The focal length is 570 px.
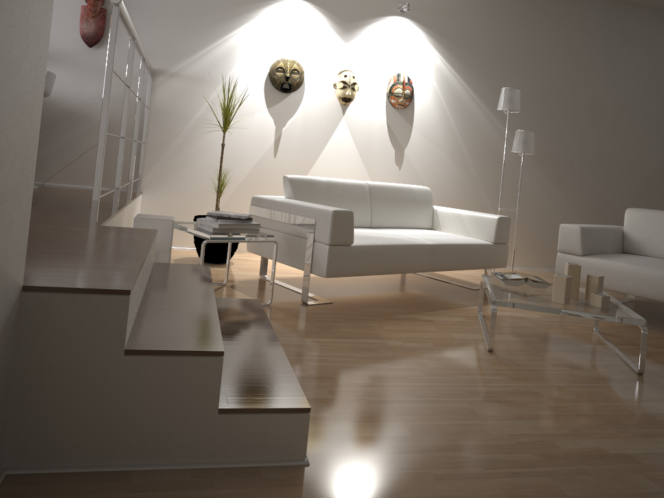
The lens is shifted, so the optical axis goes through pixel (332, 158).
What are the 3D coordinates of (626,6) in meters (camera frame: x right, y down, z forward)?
(3.07, -1.59, 5.92)

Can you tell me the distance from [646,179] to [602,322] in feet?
9.74

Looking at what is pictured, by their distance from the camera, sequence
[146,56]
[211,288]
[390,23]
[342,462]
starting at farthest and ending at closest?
[390,23], [146,56], [211,288], [342,462]

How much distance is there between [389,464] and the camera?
62.6 inches

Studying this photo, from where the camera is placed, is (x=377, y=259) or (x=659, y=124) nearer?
(x=377, y=259)

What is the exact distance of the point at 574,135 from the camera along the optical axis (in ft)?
19.0

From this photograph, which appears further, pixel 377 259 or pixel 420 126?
pixel 420 126

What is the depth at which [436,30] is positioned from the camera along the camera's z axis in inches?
213

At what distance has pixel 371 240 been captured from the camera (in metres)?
3.51

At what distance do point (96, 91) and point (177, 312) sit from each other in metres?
3.37

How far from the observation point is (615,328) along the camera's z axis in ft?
11.5

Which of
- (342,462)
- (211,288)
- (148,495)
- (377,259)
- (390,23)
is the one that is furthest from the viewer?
(390,23)

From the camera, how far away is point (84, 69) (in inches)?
184

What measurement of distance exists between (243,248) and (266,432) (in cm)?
351

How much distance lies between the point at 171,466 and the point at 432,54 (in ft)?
14.9

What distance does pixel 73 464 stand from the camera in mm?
1412

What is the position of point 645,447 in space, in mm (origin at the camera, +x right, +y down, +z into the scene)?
(1028, 949, 1861)

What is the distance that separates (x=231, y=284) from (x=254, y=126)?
174 cm

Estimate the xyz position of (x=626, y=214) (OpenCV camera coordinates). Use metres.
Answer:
(2.27, 0.43, 4.38)

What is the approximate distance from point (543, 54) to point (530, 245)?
1.91m

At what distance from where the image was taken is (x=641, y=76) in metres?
5.97

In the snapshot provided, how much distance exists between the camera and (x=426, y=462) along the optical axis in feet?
5.33
